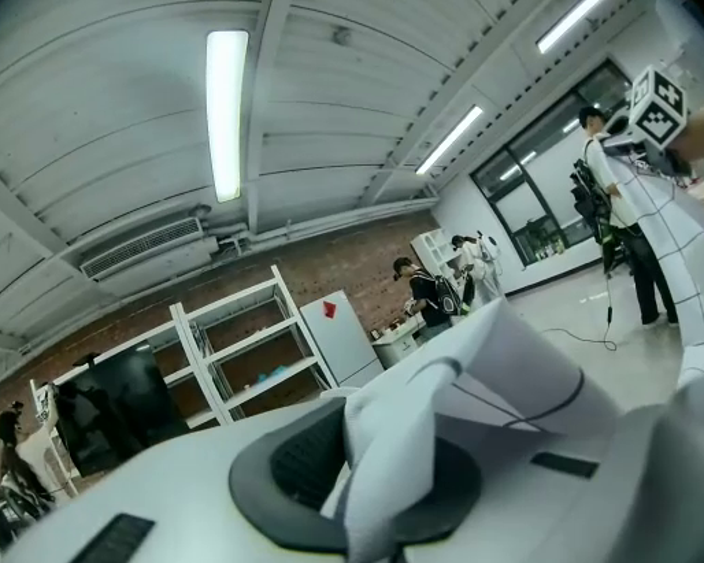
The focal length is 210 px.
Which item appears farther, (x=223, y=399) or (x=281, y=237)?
(x=281, y=237)

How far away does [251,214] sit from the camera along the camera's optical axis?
2035 mm

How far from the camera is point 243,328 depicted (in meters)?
2.120

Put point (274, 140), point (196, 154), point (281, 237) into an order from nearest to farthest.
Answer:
point (196, 154), point (274, 140), point (281, 237)

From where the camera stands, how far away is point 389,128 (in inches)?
81.45

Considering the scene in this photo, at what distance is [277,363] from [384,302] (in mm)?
1730

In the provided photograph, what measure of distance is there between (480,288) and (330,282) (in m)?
2.461

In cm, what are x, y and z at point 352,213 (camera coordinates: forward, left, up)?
(285.4, -1.2, 96.7)

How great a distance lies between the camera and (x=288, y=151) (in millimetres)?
1764

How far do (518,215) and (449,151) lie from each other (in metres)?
1.745

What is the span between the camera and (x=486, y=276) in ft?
9.953

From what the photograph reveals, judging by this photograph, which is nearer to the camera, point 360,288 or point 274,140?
point 274,140

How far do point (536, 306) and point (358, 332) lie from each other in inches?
106.86

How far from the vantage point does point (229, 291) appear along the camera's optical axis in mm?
2209

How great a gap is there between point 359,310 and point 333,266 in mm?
720

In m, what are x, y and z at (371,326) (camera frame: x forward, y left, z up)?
(2.829, -0.280, -0.631)

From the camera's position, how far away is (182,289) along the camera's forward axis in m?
1.974

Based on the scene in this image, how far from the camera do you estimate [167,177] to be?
3.996 ft

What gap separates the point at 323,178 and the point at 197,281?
1957 millimetres

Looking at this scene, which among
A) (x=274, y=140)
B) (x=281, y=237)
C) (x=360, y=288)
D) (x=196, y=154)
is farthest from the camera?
(x=360, y=288)

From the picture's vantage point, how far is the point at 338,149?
6.815 ft

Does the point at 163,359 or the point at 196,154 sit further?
the point at 163,359

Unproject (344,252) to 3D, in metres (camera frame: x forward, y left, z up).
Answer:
(3.071, 0.112, 0.433)
